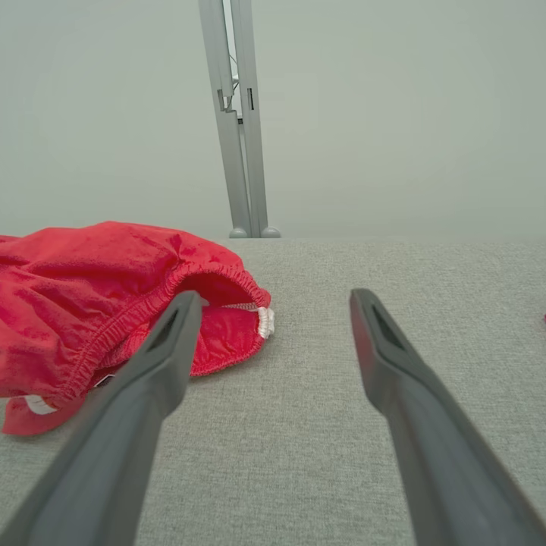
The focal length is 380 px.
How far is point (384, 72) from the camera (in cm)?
58.9
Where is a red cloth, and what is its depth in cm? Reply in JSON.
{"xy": [43, 302], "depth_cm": 21.4}
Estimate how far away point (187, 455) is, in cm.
22.3
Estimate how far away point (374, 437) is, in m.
0.223
